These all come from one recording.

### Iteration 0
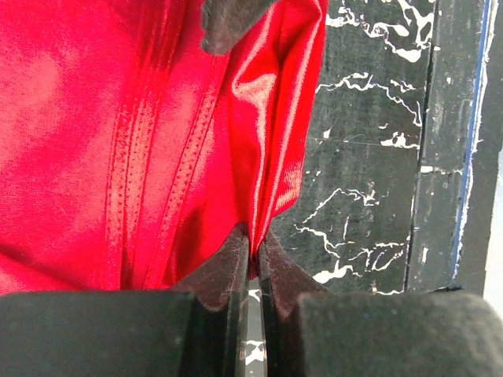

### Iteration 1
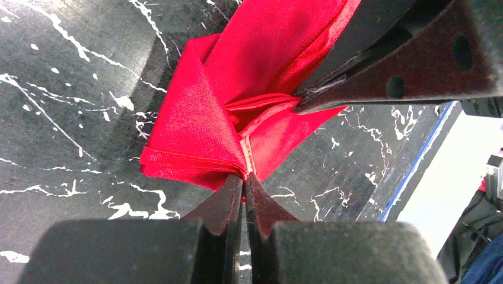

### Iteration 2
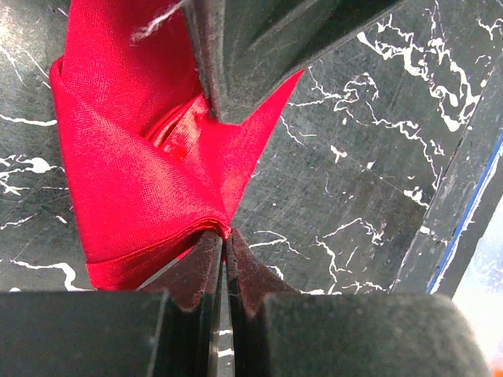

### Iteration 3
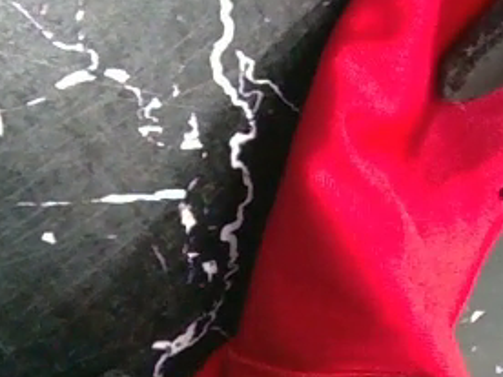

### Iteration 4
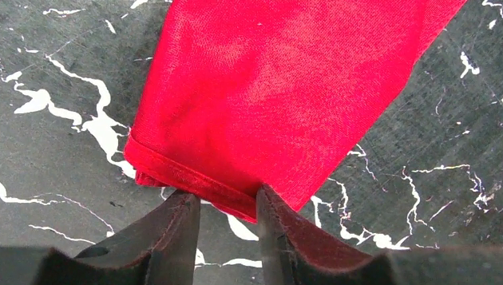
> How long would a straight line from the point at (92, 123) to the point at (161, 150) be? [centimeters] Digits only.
2.9
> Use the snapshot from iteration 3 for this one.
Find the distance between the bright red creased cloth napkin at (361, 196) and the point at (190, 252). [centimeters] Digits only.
3.3
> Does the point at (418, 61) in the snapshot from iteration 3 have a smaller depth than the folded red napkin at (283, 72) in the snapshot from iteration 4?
no
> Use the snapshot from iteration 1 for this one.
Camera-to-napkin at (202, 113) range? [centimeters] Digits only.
12.7
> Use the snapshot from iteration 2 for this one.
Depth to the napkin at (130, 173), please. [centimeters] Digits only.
11.3
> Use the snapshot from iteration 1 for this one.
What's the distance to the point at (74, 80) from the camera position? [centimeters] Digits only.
11.3
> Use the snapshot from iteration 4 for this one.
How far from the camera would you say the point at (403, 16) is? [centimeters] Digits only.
13.5
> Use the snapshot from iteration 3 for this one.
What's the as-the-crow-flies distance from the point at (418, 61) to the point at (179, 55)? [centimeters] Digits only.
4.9
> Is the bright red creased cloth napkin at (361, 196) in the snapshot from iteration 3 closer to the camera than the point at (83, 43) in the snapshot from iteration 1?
no
